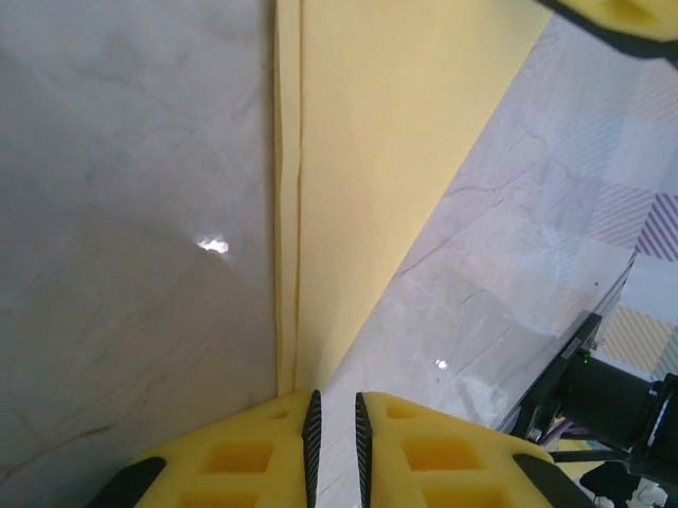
Of the point at 413,19 and the point at 635,207, which has the smaller depth? Reply in plain English. Answer: The point at 413,19.
What's the range from the camera to the paper seen at 381,159? Reply in plain English. Answer: Depth: 8.4 cm.
Camera distance of the point at 231,407? Reply in plain English. Answer: That's 7.7 cm.
Now find how far the paper seen at 381,159 is from the point at 413,19. Reply in plain English. Answer: Somewhere around 2.6 cm.
